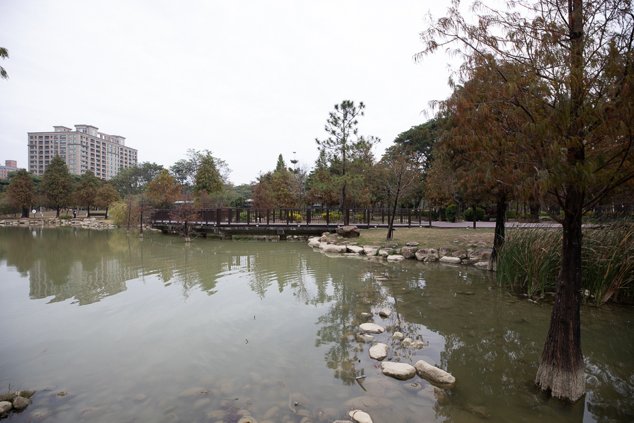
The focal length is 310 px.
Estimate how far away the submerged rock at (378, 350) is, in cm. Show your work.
Opposite edges: (369, 349), (388, 349)
Real size: about 25.4 cm
Apparent size = 388 - 369 = 19 px
Depth = focal length * real size / apparent size = 310 * 25.4 / 19 = 414.4 cm
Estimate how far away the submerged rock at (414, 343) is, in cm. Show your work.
Opposite edges: (402, 339), (426, 346)
Real size: about 34.2 cm
Apparent size = sqrt((426 - 402)^2 + (346 - 339)^2) = 25 px
Depth = focal length * real size / apparent size = 310 * 34.2 / 25 = 424.1 cm
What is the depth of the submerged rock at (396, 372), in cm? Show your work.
Opposite edges: (381, 369), (416, 372)
Real size: about 39.6 cm
Apparent size = sqrt((416 - 381)^2 + (372 - 369)^2) = 35 px
Depth = focal length * real size / apparent size = 310 * 39.6 / 35 = 350.7 cm
